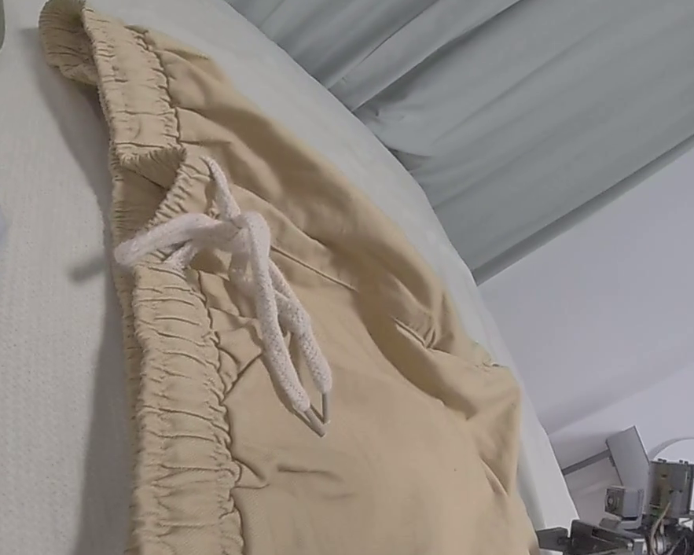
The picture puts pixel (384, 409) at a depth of 218 millimetres.
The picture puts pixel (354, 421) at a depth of 189 millimetres.
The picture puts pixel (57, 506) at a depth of 67 millimetres.
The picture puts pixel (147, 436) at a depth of 89 millimetres.
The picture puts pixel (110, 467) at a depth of 86 millimetres.
